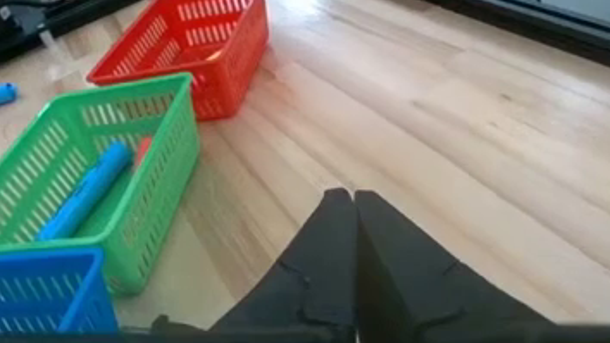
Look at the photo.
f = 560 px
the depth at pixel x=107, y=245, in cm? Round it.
around 27 centimeters
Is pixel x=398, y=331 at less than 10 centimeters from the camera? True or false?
true
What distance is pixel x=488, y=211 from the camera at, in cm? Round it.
around 29 centimeters
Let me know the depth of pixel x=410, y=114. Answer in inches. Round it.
around 15 inches
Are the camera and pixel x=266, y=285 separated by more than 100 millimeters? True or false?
false
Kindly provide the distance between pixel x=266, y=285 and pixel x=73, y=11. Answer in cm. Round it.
around 72 centimeters
